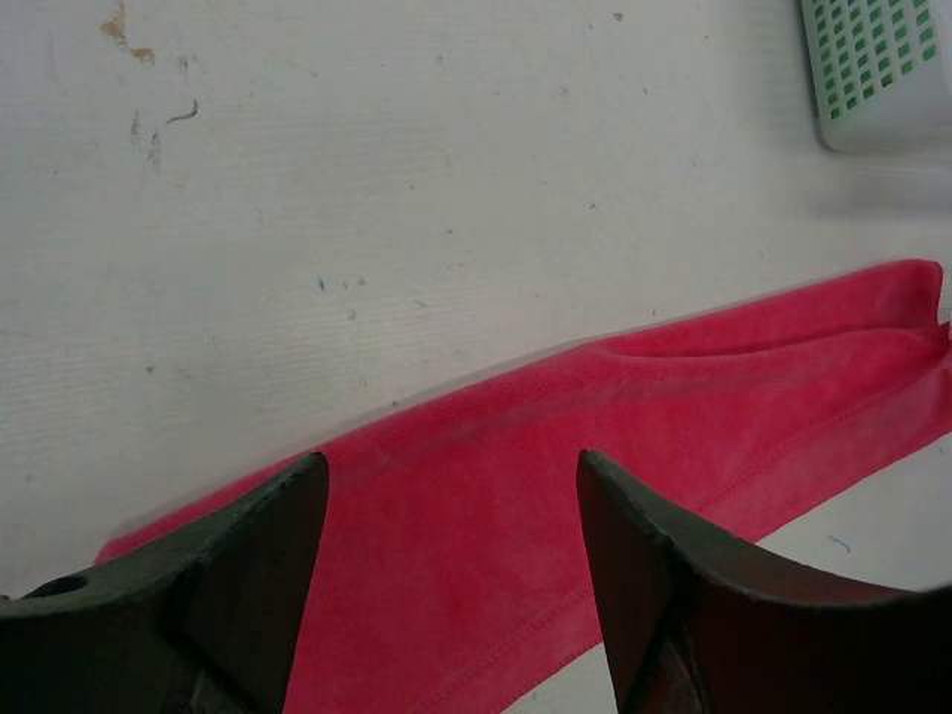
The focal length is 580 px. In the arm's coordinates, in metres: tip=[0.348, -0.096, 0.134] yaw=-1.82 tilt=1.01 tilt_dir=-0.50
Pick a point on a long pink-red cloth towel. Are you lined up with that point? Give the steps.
Long pink-red cloth towel: pixel (751, 409)
Where the gripper would land if lowered vertically: (363, 446)
Offset right in the picture ~ 0.235 m
Offset up in the picture ~ 0.022 m
Picture right, in the arm's axes = (cos(yaw), sin(yaw)) = (cos(-1.82), sin(-1.82)) = (-0.247, -0.969)
Picture up, in the arm's axes = (-sin(yaw), cos(yaw)) = (0.969, -0.247)
Move = offset right * picture right + offset up * picture up = 0.235 * (-0.247, -0.969) + 0.022 * (0.969, -0.247) = (-0.037, -0.233) m
New position = tip + move = (0.348, -0.096) + (-0.037, -0.233) = (0.311, -0.329) m
Length of the move = sqrt((-0.037)**2 + (-0.233)**2) = 0.236 m
Lined up (within 0.02 m)? 0.236 >= 0.02, so no
